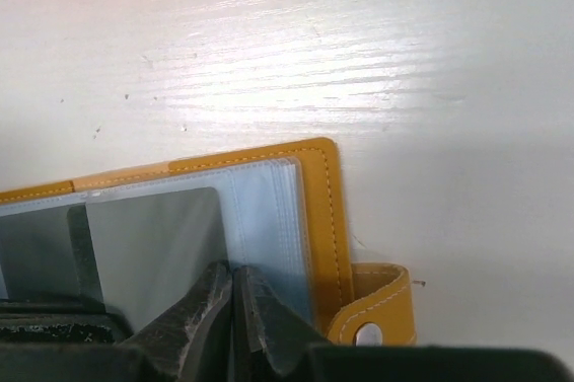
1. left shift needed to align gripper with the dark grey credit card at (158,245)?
Yes.
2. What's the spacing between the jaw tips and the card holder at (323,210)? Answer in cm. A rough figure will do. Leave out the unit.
4
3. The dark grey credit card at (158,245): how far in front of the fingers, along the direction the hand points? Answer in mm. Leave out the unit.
12
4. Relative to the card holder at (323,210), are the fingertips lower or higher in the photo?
Lower.
